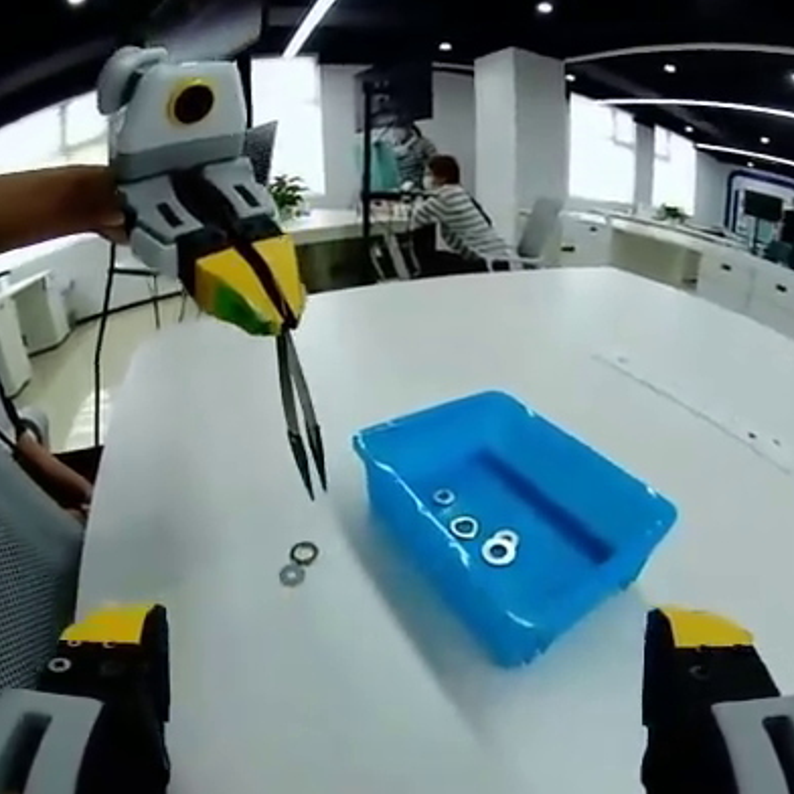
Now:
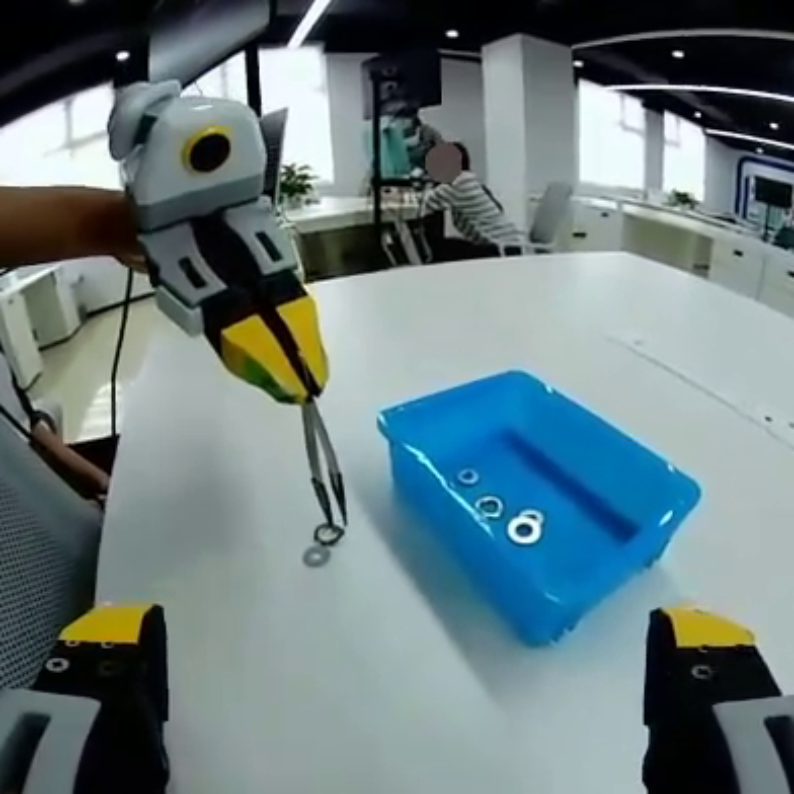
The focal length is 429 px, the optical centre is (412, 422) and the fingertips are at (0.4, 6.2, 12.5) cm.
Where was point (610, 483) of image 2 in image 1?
[588, 505]
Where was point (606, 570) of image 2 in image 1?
[581, 591]
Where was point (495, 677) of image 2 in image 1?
[468, 697]
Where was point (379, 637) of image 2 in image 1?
[353, 655]
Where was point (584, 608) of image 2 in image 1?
[557, 630]
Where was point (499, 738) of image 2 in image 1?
[472, 756]
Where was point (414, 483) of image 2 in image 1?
[389, 502]
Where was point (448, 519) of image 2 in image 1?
[422, 539]
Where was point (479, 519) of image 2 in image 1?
[453, 539]
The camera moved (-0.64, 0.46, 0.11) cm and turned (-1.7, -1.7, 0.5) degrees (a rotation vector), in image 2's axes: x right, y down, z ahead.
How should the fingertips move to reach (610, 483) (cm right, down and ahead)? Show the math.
Same point in image 1: (588, 505)
Lens distortion: too large to triangulate
Depth ≈ 25.2 cm
Right of the camera ≈ 12.7 cm
Down from the camera ≈ 3.9 cm
Offset = (right, down, depth) − fingertips = (12.7, 3.9, 25.2) − (0.4, 6.2, 12.5) = (12.3, -2.3, 12.7) cm
Would the fingertips close on that exact spot? no
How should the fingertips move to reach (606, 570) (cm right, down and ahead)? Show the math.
Same point in image 1: (581, 591)
Lens distortion: too large to triangulate
Depth ≈ 16.2 cm
Right of the camera ≈ 8.3 cm
Down from the camera ≈ 6.3 cm
Offset = (right, down, depth) − fingertips = (8.3, 6.3, 16.2) − (0.4, 6.2, 12.5) = (7.9, 0.1, 3.7) cm
Would the fingertips close on that exact spot? no
